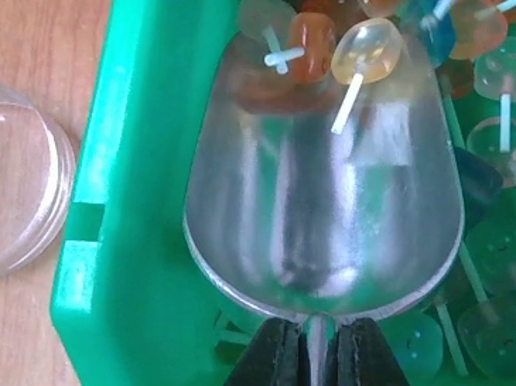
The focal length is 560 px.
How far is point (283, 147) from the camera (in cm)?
13.7
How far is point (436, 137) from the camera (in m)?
0.130
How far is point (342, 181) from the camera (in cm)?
13.0
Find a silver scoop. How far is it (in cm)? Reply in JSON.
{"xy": [315, 221], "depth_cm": 12.3}
